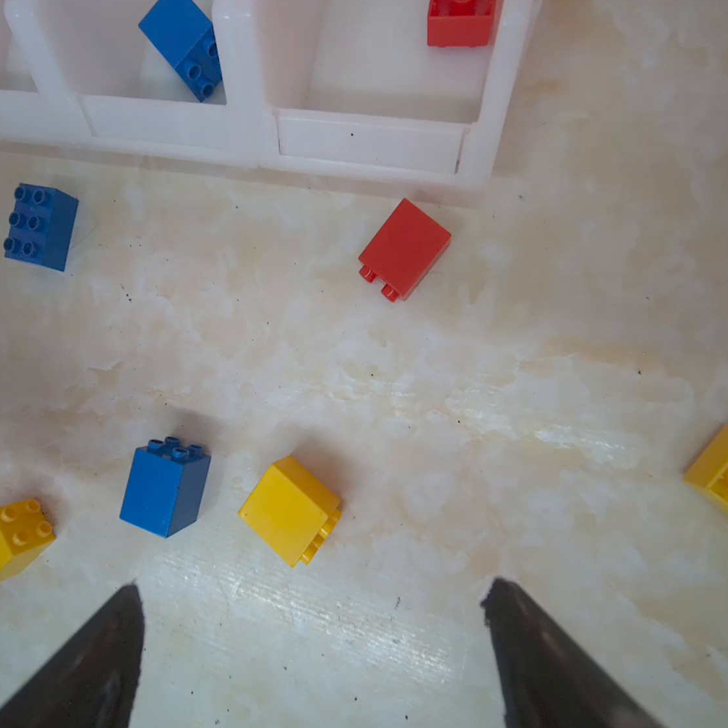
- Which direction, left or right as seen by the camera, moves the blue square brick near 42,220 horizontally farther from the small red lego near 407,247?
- Left
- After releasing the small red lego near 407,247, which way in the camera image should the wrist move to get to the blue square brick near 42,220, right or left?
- Left
